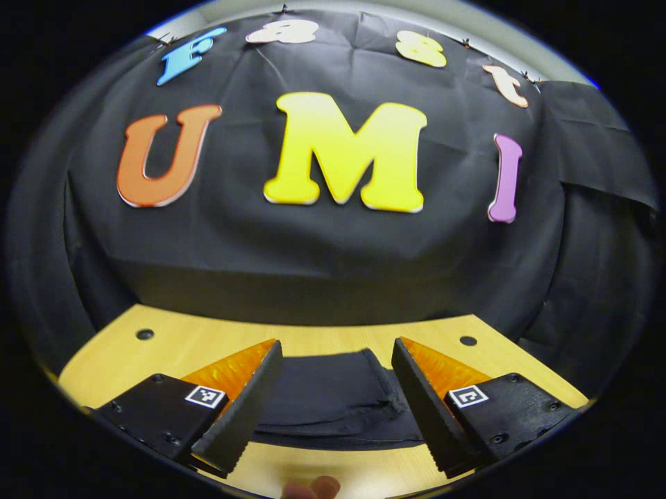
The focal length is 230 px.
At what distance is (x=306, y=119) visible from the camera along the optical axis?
41.7cm

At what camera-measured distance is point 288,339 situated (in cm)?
49.1

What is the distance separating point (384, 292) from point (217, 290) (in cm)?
40.7

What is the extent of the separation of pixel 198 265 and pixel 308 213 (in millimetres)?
291

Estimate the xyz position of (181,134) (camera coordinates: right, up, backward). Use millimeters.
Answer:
(-389, 334, -392)

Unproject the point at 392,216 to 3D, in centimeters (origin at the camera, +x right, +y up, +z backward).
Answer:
(13.0, 8.3, -47.3)

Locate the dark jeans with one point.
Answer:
[333, 398]

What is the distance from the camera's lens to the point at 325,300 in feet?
1.689

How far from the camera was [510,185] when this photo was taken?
47.9 centimetres

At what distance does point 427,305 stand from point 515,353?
1.095ft

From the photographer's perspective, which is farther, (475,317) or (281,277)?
(475,317)

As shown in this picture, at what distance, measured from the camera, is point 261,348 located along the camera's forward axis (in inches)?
4.78

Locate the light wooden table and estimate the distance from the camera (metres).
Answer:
(191, 342), 0.402 metres

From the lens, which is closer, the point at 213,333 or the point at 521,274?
the point at 213,333

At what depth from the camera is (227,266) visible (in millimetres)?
456

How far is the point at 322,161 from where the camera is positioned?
17.25 inches

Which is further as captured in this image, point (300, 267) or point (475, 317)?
point (475, 317)

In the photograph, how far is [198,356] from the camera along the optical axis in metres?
0.366

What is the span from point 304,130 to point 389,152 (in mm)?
197
